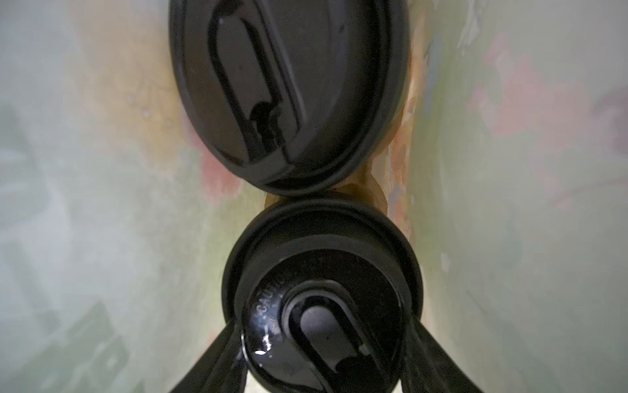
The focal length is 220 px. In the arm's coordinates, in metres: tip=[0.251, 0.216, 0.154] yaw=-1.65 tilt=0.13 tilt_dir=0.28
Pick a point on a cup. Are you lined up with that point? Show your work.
Cup: at (323, 272)
Spot straight below the gripper: (320, 319)
Offset right in the image ≈ 0.002 m
Offset up in the image ≈ 0.027 m
Image right, in the arm's axes = (cos(yaw), sin(yaw)) = (cos(-1.65), sin(-1.65)) = (-0.079, -0.997)
Image up, in the arm's axes = (-sin(yaw), cos(yaw)) = (0.997, -0.079)
Move = offset right × image right + offset up × image up = 0.002 × (-0.079, -0.997) + 0.027 × (0.997, -0.079) = (0.027, -0.004) m
Target = tip + move = (0.251, 0.216) + (0.027, -0.004) = (0.278, 0.212) m
Distance to move = √(0.027² + (-0.004)²) = 0.027 m
Lined up (within 0.02 m)? 0.027 ≥ 0.02, so no
